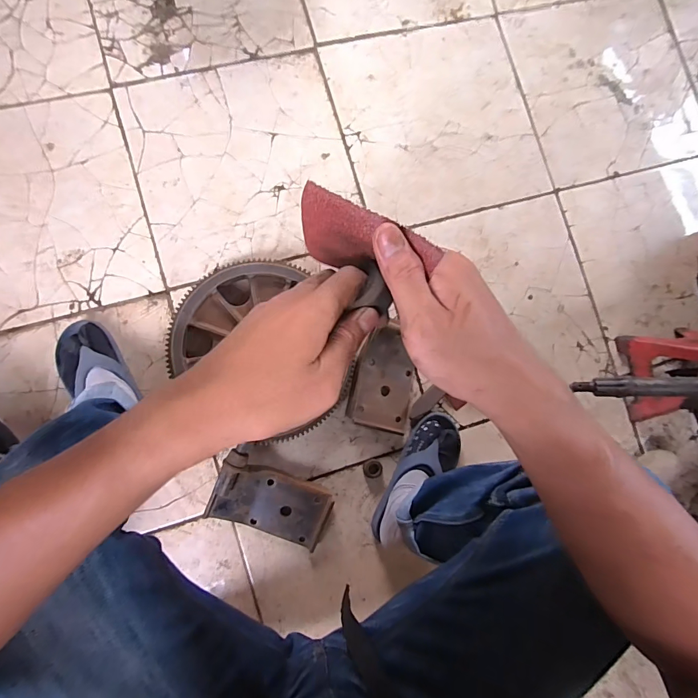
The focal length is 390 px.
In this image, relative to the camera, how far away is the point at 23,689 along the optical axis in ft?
0.629

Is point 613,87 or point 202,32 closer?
point 202,32

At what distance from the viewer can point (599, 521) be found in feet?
0.745

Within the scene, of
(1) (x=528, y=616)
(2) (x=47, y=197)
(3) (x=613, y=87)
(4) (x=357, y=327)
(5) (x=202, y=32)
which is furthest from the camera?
(3) (x=613, y=87)

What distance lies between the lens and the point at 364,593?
2.173ft

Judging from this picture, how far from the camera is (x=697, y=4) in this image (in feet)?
3.270

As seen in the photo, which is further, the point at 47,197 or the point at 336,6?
the point at 336,6

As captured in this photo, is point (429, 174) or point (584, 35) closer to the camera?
point (429, 174)

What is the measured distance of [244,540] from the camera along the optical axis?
0.646 metres

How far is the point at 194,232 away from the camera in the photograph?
2.361 ft

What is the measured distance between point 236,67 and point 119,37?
0.750 ft

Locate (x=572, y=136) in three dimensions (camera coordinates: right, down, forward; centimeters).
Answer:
(46.1, -44.0, 88.5)

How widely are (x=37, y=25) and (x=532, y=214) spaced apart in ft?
3.362

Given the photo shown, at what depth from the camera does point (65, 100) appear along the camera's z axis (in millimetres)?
705

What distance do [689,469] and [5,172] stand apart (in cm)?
142.5

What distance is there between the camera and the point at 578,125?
89.1cm

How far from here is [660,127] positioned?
944 mm

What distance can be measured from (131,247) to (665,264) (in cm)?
107.3

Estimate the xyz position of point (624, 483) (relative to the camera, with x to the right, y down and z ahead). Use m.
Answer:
(0.147, 0.074, 0.216)

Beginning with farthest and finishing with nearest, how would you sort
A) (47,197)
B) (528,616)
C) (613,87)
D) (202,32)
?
(613,87), (202,32), (47,197), (528,616)

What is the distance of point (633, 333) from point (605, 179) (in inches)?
13.08

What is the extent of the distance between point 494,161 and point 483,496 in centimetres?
72.0

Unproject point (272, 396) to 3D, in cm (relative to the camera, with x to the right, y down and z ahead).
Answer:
(-4.0, 2.5, 19.0)
